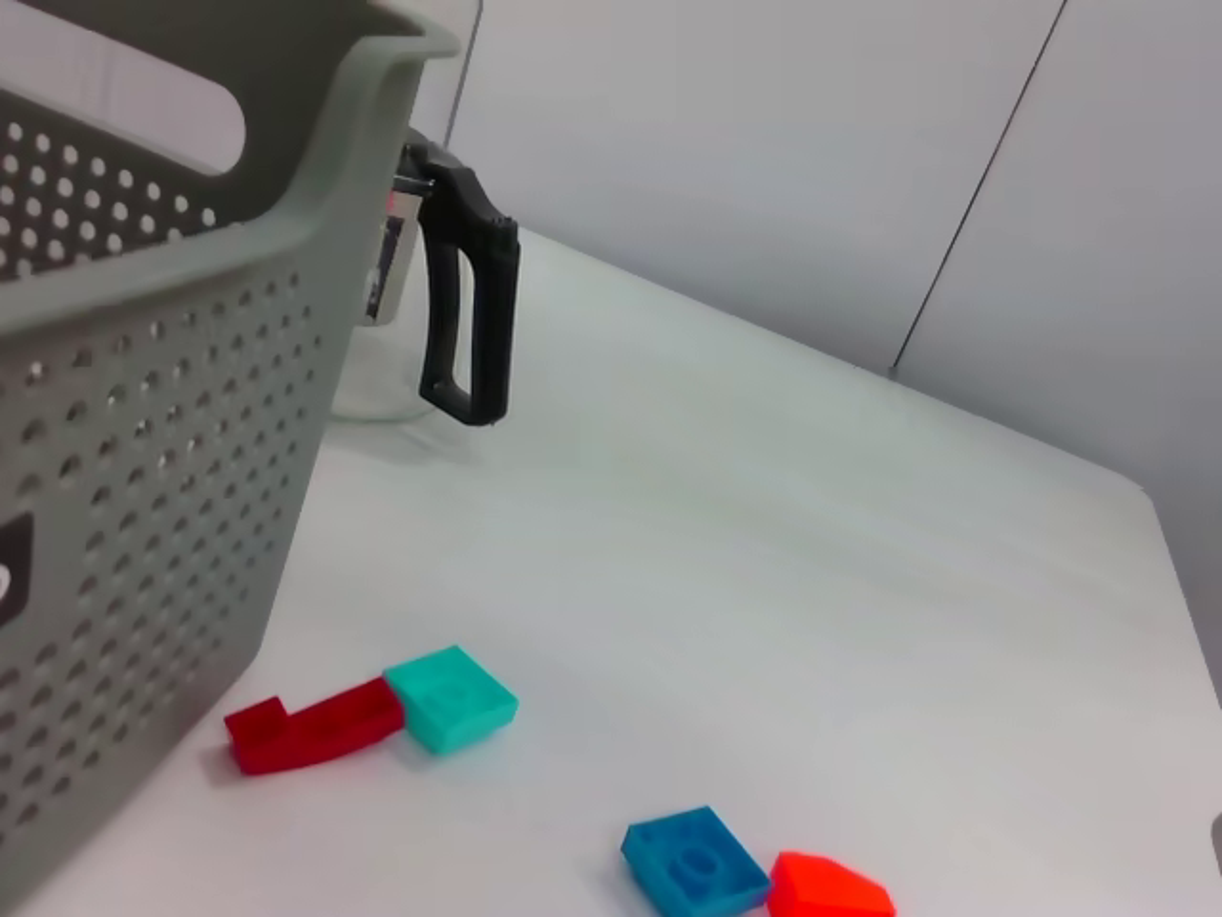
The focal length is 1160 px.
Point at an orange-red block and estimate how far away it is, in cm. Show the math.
Pixel: (812, 887)
Edge pixels: (774, 884), (875, 884)
Span in the image = 875 - 774 = 101 px
Real span ~ 3.1 cm
Depth = focal length * real span / span in the image = 1160 * 3.1 / 101 = 35.6 cm
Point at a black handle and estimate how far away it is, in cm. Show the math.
Pixel: (461, 220)
Edge pixels: (462, 165), (474, 424)
Span in the image = sqrt((474 - 462)**2 + (424 - 165)**2) = 259 px
Real span ~ 11.0 cm
Depth = focal length * real span / span in the image = 1160 * 11.0 / 259 = 49.3 cm
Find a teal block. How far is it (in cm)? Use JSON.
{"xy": [455, 705], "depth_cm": 35.8}
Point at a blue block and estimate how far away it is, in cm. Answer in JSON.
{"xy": [690, 864], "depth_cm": 33.3}
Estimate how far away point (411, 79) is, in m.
0.264
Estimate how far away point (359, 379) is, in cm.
56.0
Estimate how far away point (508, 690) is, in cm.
37.3
